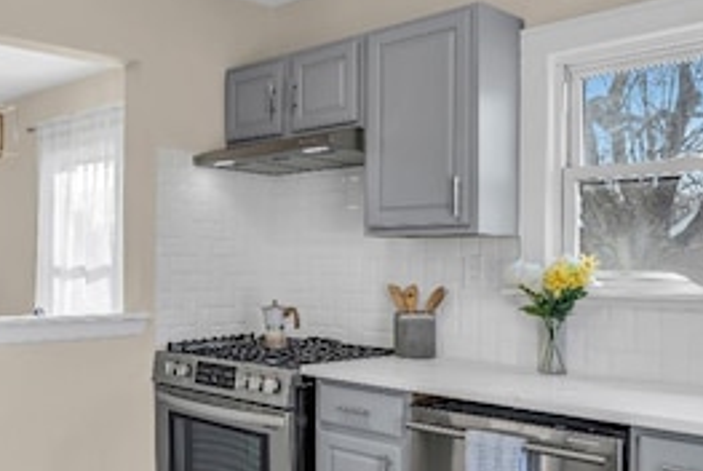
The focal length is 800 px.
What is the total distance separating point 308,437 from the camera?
2.90m

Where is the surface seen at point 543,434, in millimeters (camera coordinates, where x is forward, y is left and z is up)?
(2362, -503, -554)

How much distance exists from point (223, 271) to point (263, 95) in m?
0.81

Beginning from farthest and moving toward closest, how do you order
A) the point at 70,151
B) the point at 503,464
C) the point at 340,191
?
the point at 70,151
the point at 340,191
the point at 503,464

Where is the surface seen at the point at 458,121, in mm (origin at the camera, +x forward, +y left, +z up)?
(2986, -343, 392)

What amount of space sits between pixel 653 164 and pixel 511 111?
491 millimetres

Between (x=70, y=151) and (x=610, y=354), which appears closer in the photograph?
(x=610, y=354)

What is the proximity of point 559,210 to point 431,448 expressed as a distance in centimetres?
104

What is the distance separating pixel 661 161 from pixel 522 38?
65 cm

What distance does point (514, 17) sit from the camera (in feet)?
10.3

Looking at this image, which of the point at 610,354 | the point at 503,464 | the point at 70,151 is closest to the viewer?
the point at 503,464

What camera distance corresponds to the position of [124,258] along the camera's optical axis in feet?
11.0

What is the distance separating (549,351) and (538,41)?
110cm

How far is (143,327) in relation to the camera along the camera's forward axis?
3290 mm

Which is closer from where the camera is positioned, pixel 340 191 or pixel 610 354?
pixel 610 354

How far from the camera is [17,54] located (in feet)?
15.1

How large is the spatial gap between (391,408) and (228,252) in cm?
132

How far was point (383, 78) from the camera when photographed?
318cm

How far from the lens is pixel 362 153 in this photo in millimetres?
3301

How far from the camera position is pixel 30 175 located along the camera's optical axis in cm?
565

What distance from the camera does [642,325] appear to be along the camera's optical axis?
9.45ft

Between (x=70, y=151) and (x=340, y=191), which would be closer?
(x=340, y=191)

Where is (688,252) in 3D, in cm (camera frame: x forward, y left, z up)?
(290, -104, -7)
